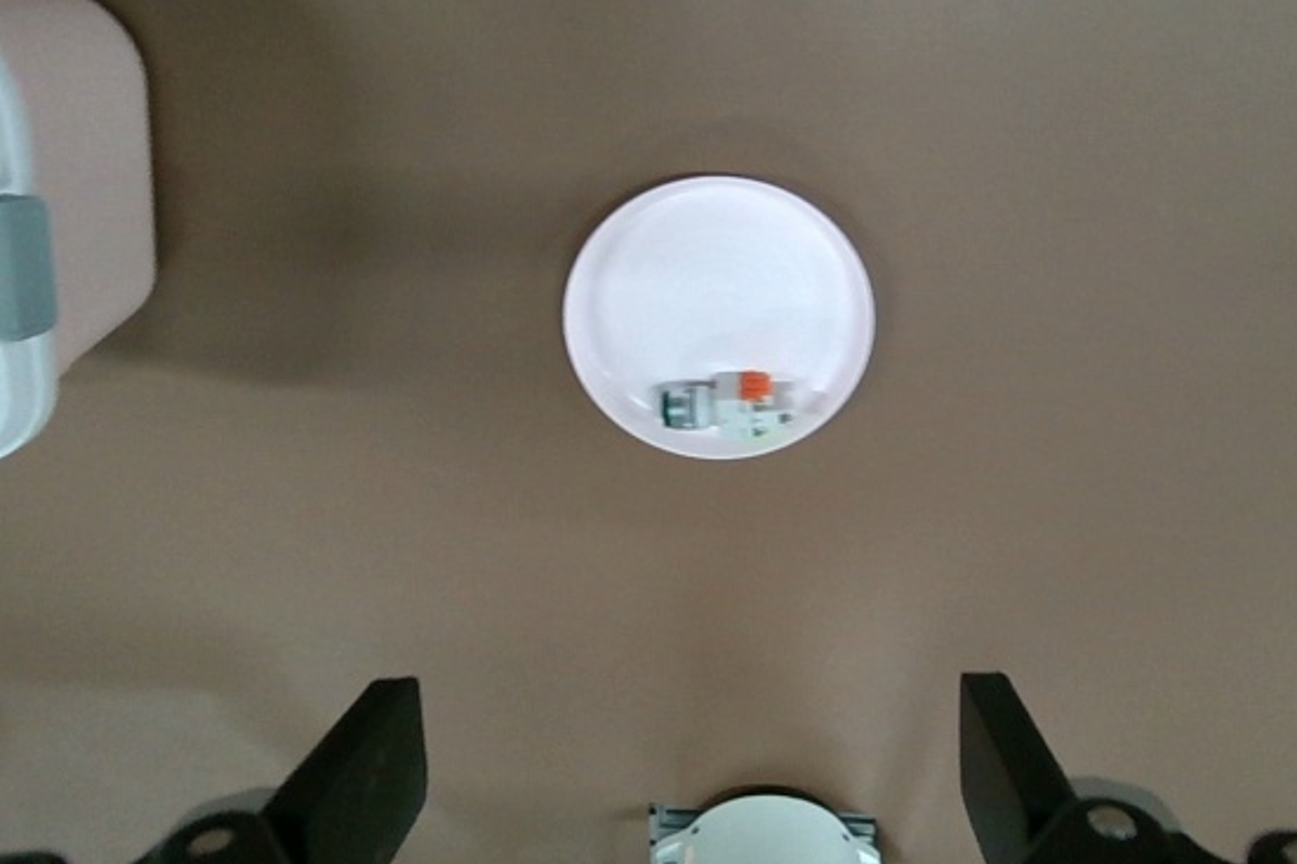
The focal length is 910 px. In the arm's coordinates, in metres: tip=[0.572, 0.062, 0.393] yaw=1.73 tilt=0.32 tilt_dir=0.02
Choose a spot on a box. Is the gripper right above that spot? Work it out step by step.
Box: pixel (57, 210)
Going straight down, the gripper lands at: (752, 170)
Error right in the image ≈ -0.318 m
Error up in the image ≈ 0.014 m, ignoring height (the point only appears below the landing spot because of the viewpoint)
Image right, in the arm's axes = (cos(yaw), sin(yaw)) = (cos(1.73), sin(1.73)) = (-0.159, 0.987)
Image up, in the arm's axes = (-sin(yaw), cos(yaw)) = (-0.987, -0.159)
Move = error right × image right + error up × image up = -0.318 × (-0.159, 0.987) + 0.014 × (-0.987, -0.159) = (0.037, -0.316) m
Goal = tip + move = (0.572, 0.062) + (0.037, -0.316) = (0.609, -0.254) m
Distance to move = √(0.037² + (-0.316)²) = 0.318 m
Lined up (within 0.02 m)? 0.318 ≥ 0.02, so no
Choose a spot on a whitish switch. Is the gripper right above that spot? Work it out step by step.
Whitish switch: pixel (745, 403)
Going straight down, the gripper lands at: (752, 170)
Error right in the image ≈ -0.006 m
Error up in the image ≈ -0.134 m
Image right, in the arm's axes = (cos(yaw), sin(yaw)) = (cos(1.73), sin(1.73)) = (-0.159, 0.987)
Image up, in the arm's axes = (-sin(yaw), cos(yaw)) = (-0.987, -0.159)
Move = error right × image right + error up × image up = -0.006 × (-0.159, 0.987) + (-0.134) × (-0.987, -0.159) = (0.133, 0.015) m
Goal = tip + move = (0.572, 0.062) + (0.133, 0.015) = (0.705, 0.077) m
Distance to move = √(0.133² + 0.015²) = 0.134 m
Lined up (within 0.02 m)? 0.134 ≥ 0.02, so no
